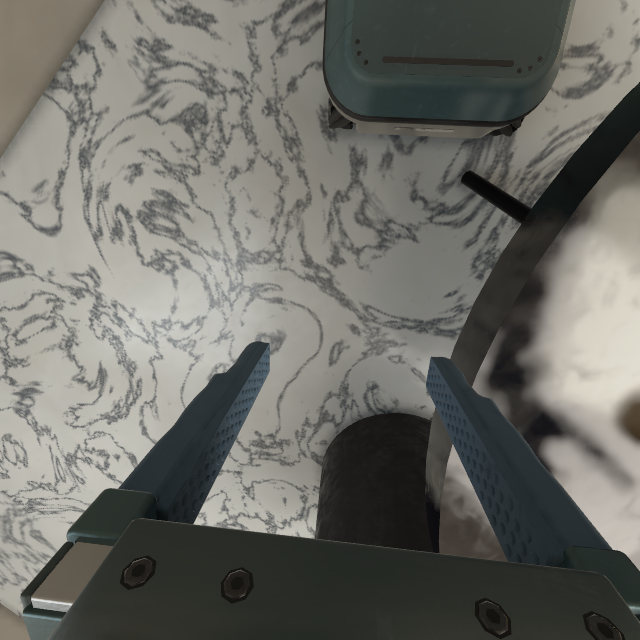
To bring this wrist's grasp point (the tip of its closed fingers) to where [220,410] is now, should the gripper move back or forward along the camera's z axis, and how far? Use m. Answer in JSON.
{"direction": "back", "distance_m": 0.059}

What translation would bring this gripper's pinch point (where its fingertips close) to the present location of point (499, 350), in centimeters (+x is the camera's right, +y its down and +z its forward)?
(13.2, 0.2, 9.7)

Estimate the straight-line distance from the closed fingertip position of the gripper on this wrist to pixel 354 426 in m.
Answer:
1.031

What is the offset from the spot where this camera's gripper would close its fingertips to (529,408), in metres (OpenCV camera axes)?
(0.165, 0.053, 0.110)

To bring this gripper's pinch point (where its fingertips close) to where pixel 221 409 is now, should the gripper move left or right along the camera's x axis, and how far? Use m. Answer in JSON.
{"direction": "left", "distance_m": 0.047}

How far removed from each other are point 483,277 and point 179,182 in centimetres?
95.7

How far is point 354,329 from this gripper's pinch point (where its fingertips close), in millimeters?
895

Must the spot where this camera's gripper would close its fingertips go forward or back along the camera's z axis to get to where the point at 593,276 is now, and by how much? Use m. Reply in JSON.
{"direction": "forward", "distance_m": 0.074}

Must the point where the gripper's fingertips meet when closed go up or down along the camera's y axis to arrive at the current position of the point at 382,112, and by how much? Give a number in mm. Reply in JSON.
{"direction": "up", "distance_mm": 469}

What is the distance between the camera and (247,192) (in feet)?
3.131

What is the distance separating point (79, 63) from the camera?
88.8cm

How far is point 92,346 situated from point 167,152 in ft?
2.373

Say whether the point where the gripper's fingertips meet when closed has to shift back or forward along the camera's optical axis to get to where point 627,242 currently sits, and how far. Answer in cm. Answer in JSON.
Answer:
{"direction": "forward", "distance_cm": 6.5}

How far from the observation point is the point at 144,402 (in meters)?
1.207

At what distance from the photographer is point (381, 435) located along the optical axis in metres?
1.023

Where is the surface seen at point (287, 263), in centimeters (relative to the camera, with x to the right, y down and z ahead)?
(-10.2, -17.7, 100.8)

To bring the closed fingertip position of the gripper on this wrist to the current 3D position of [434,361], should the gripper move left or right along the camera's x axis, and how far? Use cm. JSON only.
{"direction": "right", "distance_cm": 4.1}

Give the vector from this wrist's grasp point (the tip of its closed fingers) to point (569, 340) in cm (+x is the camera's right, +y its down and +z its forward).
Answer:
(18.4, -0.6, 9.0)

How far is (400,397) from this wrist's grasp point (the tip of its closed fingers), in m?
1.018

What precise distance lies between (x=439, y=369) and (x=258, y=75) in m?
1.010
